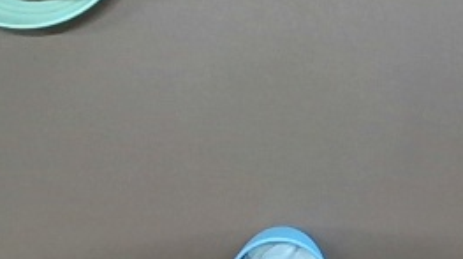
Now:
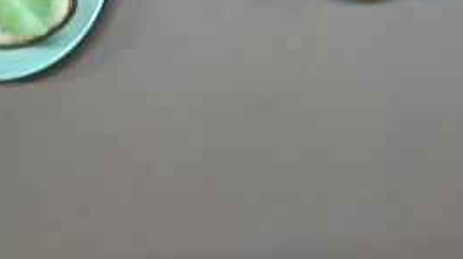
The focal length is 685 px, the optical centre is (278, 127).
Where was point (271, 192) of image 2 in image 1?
[290, 147]
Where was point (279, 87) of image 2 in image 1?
[300, 44]
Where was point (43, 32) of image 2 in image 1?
out of view
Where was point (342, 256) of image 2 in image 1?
[357, 211]
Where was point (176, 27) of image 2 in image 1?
out of view
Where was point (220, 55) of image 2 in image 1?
[244, 11]
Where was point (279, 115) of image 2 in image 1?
[299, 71]
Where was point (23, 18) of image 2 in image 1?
out of view
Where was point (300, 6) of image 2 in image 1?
out of view
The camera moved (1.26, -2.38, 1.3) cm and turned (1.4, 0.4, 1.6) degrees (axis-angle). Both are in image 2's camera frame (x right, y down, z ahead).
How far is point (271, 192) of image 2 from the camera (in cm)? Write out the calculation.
Match in image 1: (290, 147)
Lens distortion: small
Without the rotation = (290, 147) rotated by (-1.4, -0.4, -1.6) degrees = (286, 163)
Shift in y = 163 − 192 = -29 px
Pixels from centre = 163 − 127 = 36 px
Depth = (focal length × move down − pixels from centre × move ahead) / shift = (685 × (-2.38) − 36 × 1.3) / (-29) = (-1630.3 − 46.8) / (-29) = -1677.1 / (-29) = 57.8 cm
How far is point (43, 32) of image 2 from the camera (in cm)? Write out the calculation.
Match in image 1: out of view, so can't triangulate
Estimated depth ≈ 56.1 cm
